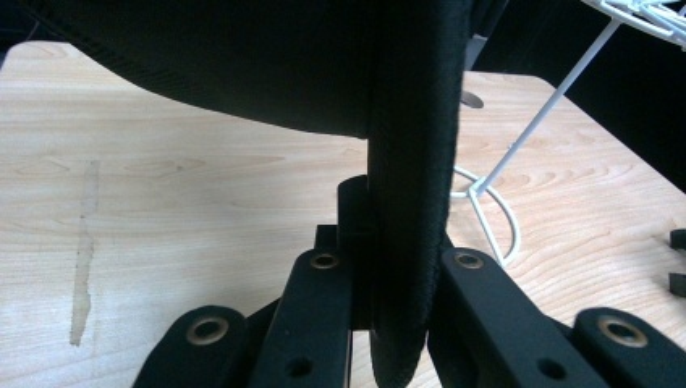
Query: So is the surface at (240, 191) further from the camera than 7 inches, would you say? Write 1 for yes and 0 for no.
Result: 1
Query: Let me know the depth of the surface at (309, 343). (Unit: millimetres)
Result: 54 millimetres or so.
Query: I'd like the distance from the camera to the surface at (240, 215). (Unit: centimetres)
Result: 27.6 centimetres from the camera.
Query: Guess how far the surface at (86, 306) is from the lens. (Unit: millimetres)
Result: That's 205 millimetres.
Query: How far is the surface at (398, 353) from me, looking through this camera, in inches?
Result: 3.0 inches, roughly.
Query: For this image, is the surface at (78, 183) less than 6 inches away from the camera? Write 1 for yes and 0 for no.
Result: 0
